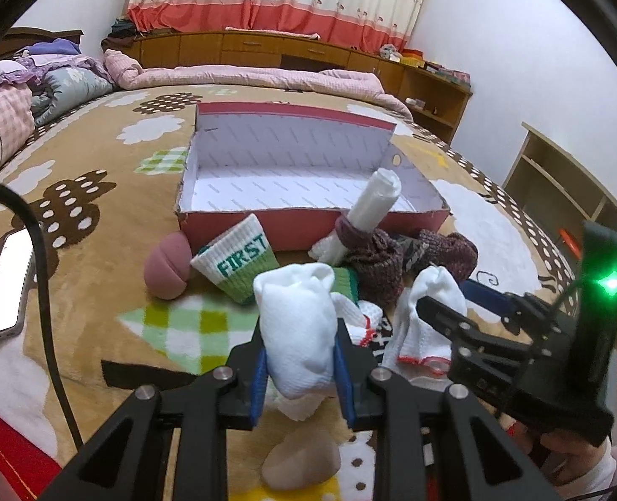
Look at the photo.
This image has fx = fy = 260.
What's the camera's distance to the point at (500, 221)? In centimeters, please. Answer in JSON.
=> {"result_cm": 41.8}
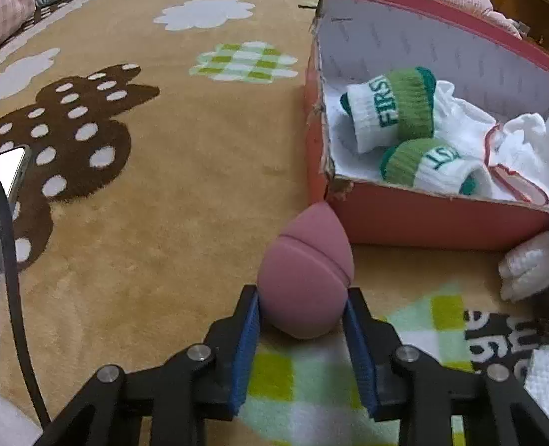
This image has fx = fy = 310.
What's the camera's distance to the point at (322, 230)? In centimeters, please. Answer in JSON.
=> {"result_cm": 11.2}
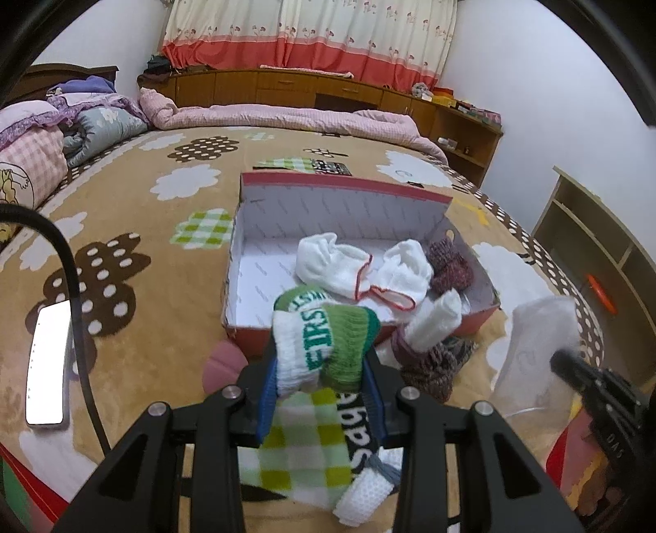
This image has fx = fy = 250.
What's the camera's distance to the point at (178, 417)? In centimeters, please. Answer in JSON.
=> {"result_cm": 6.7}
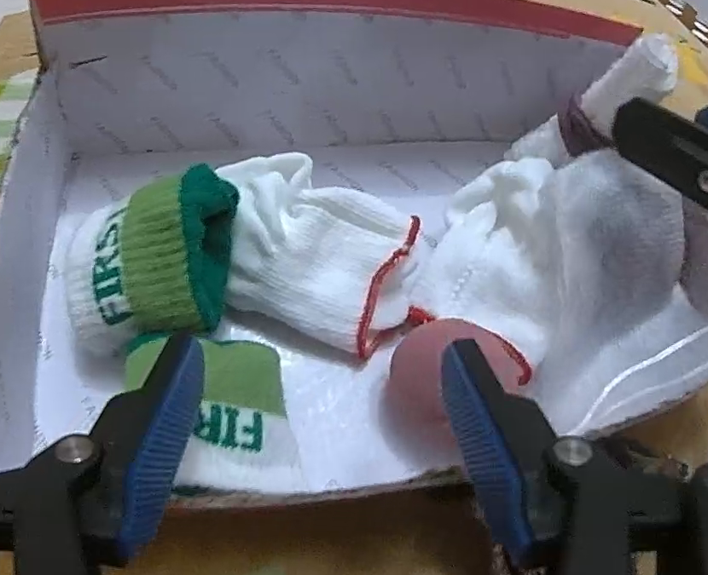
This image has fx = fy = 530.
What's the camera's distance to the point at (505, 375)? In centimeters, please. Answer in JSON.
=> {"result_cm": 18.1}
